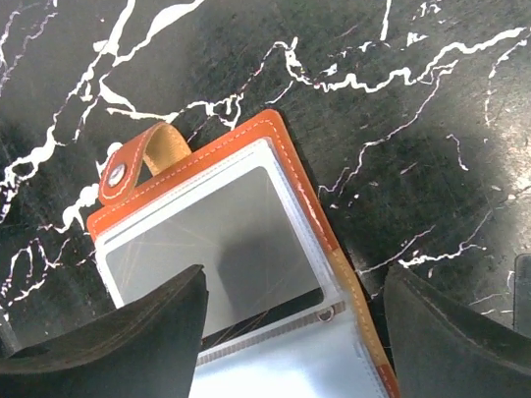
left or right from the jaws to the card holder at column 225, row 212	left
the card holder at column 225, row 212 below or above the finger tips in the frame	above
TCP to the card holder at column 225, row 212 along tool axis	1.0 in
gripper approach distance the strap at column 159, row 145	2.0 in
